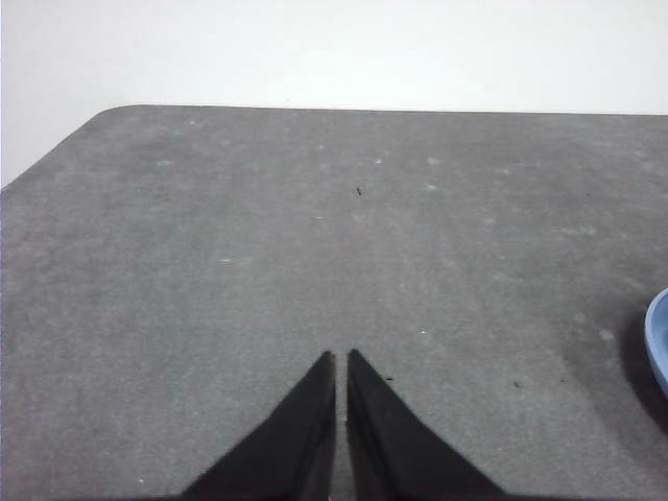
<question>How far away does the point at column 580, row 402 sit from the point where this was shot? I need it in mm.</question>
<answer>I'd say 262 mm.</answer>
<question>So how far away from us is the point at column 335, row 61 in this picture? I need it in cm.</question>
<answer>Depth: 67.3 cm.</answer>
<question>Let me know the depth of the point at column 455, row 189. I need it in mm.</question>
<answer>It's roughly 489 mm from the lens.</answer>
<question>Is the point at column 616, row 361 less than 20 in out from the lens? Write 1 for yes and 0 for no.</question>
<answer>1</answer>
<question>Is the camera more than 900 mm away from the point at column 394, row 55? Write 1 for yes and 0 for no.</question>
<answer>0</answer>
